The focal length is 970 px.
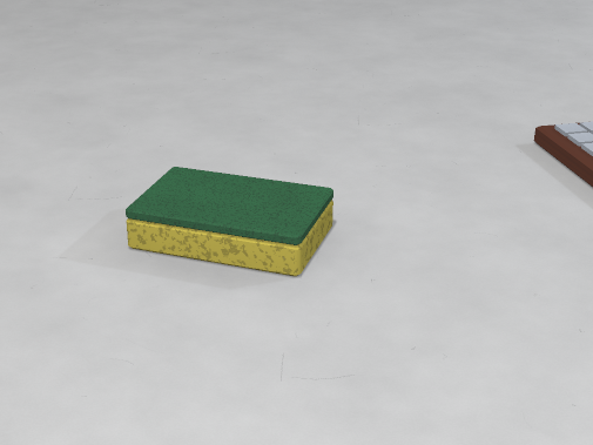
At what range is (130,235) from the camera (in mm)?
559

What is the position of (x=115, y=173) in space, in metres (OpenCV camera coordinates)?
(-0.126, -0.034, 0.666)

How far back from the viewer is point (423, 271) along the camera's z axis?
54.6cm

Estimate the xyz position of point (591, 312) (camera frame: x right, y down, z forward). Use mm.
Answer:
(150, 46, 510)

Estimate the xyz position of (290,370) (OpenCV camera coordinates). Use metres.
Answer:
(-0.003, 0.070, 0.457)

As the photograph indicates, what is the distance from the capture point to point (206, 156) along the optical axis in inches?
27.34

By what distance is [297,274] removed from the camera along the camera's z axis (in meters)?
0.536

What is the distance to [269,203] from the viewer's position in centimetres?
56.2

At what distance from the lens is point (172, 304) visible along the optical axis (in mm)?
509

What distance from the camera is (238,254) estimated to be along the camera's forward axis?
541 millimetres

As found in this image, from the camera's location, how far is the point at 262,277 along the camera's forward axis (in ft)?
1.760

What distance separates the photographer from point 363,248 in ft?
1.870
